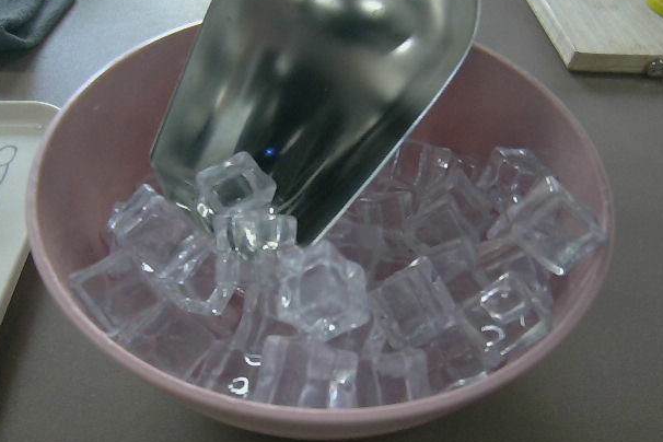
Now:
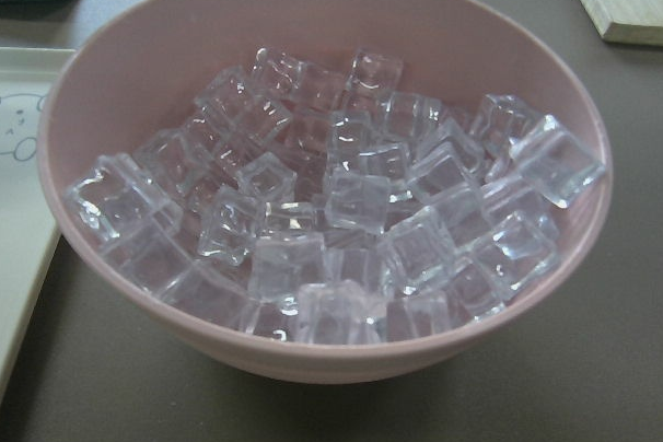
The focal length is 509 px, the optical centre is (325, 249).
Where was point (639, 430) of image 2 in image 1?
out of view
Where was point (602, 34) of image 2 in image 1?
[566, 63]
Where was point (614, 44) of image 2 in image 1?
[578, 72]
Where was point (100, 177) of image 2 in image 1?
moved
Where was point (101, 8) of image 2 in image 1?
[62, 56]
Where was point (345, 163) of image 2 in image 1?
moved
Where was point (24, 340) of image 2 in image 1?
out of view
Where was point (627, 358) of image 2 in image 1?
[606, 402]
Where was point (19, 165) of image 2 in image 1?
out of view
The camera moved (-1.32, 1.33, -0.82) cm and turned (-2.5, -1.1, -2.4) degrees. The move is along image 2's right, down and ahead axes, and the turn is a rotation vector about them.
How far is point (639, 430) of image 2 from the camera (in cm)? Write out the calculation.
In image 1: out of view, so can't triangulate
Estimated depth ~ 21.8 cm
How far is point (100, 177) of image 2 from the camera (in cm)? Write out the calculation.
In image 1: it moved, so can't triangulate
Estimated depth ~ 16.5 cm
